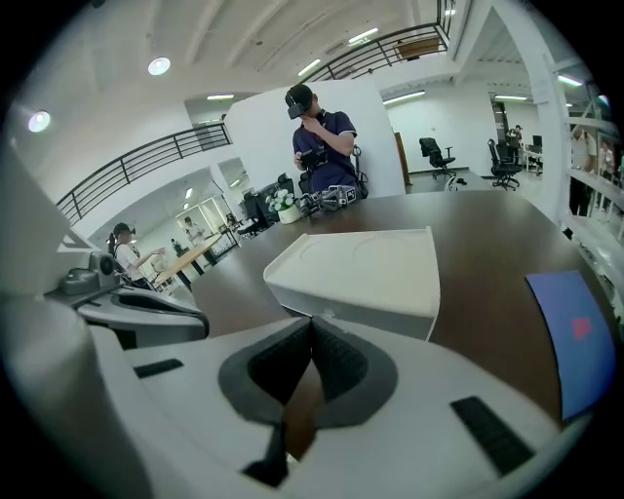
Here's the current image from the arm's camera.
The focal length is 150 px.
> How far off is pixel (259, 124) from whoever took this picture in centimeters? Round it. Tell me briefly.
Maybe 269 cm.
> Give me the depth of pixel (434, 240). Use centimeters. Round it. Tell me briefly.
About 27 cm.
> Say the depth of pixel (390, 324). Use centimeters. Round it. Tell me briefly.
Estimated at 14 cm.
